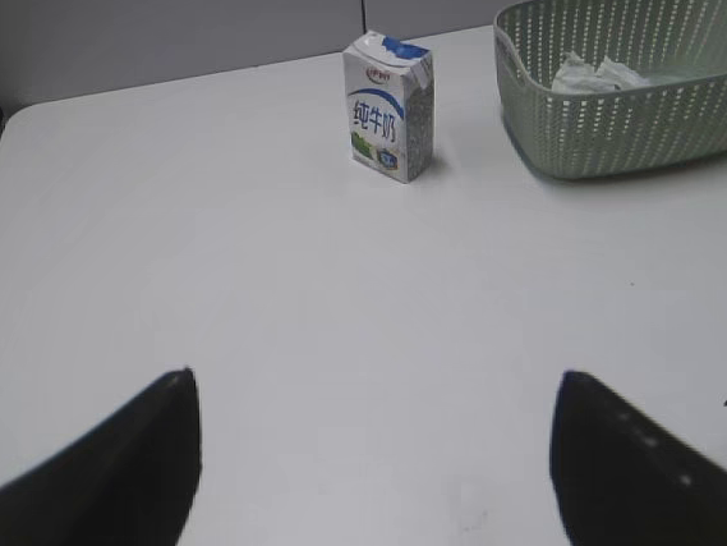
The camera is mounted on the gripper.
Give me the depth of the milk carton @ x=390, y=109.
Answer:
48 cm
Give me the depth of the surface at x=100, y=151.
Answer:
59 cm
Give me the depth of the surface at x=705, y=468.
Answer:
8 cm
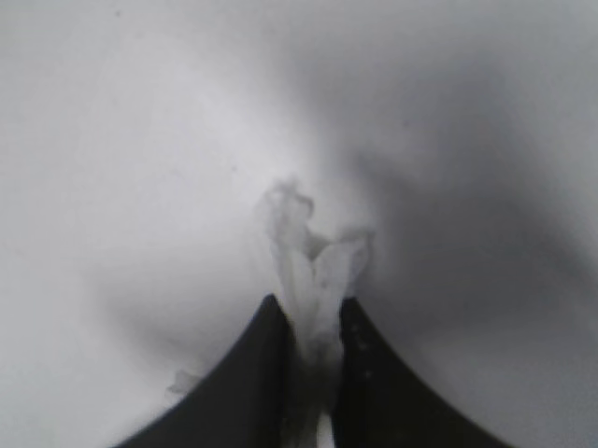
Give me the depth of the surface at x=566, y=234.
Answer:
12 cm
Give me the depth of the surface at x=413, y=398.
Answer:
7 cm
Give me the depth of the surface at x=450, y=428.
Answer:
7 cm
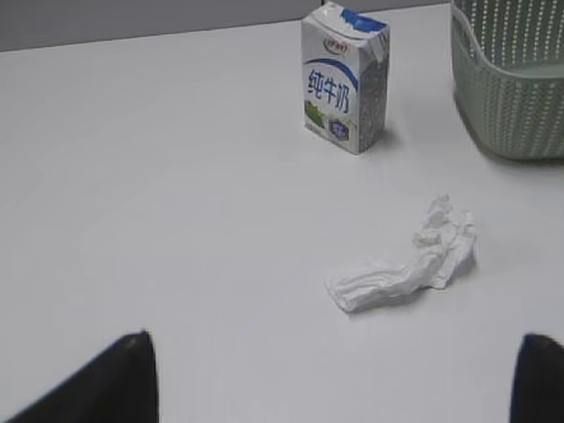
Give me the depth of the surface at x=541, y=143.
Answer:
48 cm
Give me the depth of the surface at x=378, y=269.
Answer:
42 cm
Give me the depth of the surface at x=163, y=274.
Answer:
45 cm
